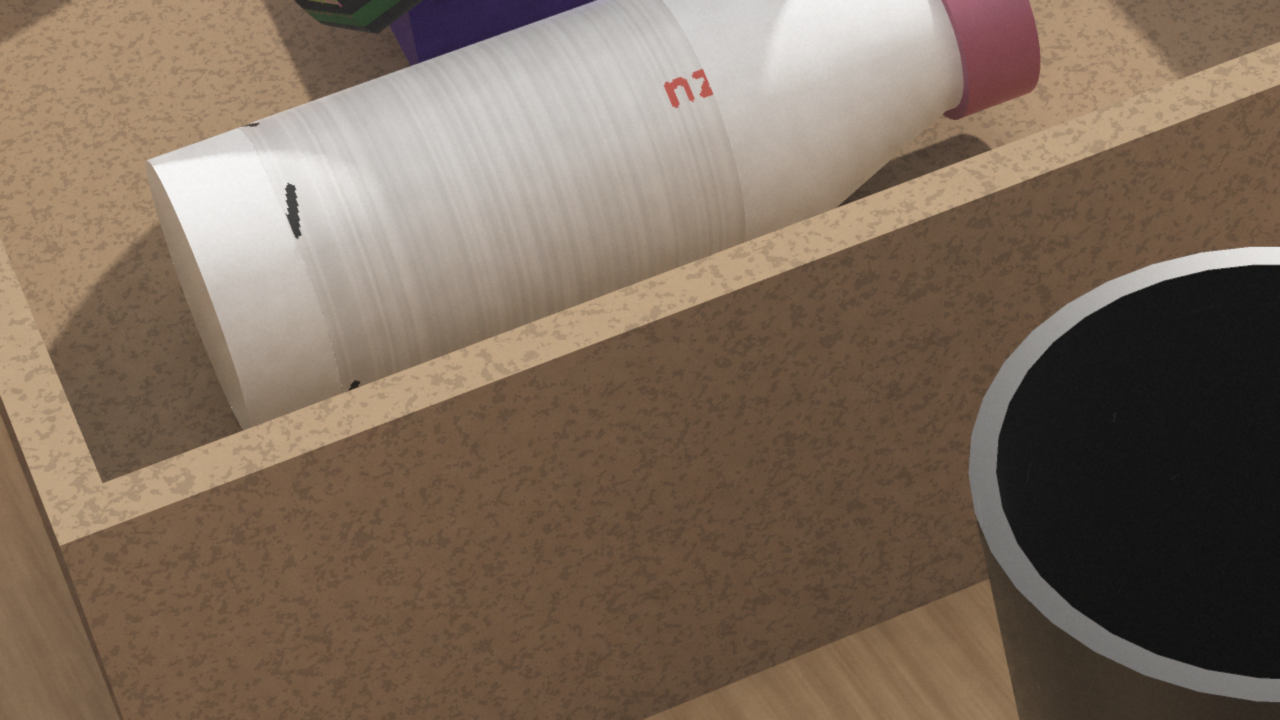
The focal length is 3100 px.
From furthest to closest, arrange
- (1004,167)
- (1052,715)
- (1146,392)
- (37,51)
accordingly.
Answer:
1. (37,51)
2. (1004,167)
3. (1146,392)
4. (1052,715)

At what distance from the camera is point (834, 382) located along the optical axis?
420 mm

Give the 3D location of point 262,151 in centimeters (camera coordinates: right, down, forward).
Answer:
(-5.8, -3.2, 47.3)

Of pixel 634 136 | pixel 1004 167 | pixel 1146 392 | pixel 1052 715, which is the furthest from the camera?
pixel 634 136

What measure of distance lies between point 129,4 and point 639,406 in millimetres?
211

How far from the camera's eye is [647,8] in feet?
1.60

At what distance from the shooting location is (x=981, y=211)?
1.347 feet

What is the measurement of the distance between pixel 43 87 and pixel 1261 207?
0.785 feet

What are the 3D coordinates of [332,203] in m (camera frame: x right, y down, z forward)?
(-0.046, -0.024, 0.468)

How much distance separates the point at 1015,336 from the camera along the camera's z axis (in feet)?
1.41

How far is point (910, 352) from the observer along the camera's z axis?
42.3cm

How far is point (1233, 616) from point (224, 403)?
0.18 meters

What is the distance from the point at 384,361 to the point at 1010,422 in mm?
154

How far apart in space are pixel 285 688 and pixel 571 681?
4.4 cm

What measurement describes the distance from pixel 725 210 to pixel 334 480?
112mm

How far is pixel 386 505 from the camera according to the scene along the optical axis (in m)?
0.40

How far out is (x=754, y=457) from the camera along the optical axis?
42.3 cm

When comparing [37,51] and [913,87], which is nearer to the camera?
[913,87]

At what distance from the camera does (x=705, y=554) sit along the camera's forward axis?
1.417ft

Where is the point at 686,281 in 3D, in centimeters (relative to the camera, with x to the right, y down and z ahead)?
(0.6, -1.0, 40.4)

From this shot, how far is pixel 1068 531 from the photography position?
0.37 m

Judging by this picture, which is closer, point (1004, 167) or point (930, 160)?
point (1004, 167)

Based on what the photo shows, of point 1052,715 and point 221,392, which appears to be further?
point 221,392
